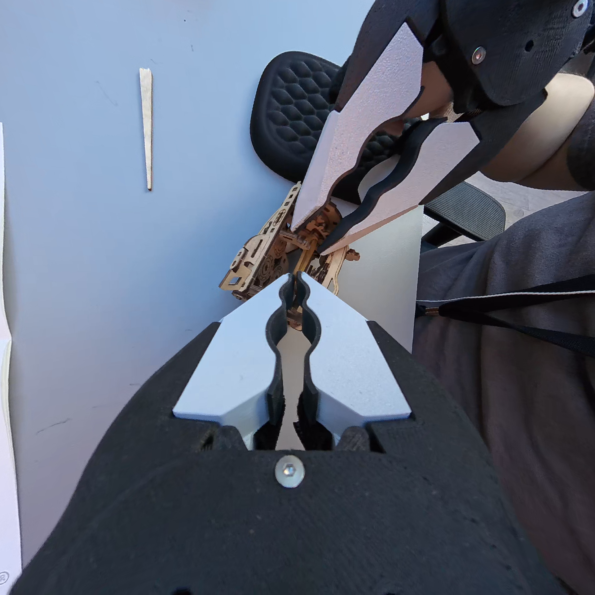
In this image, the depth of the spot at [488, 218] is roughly 46.7 centimetres.
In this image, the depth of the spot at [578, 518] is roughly 16.1 centimetres.
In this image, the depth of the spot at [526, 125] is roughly 25.5 centimetres.
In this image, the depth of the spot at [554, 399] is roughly 18.3 centimetres.
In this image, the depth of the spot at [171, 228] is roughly 20.1 centimetres.
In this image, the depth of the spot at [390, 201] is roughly 14.3 centimetres.
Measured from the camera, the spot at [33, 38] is 18.8 centimetres away.
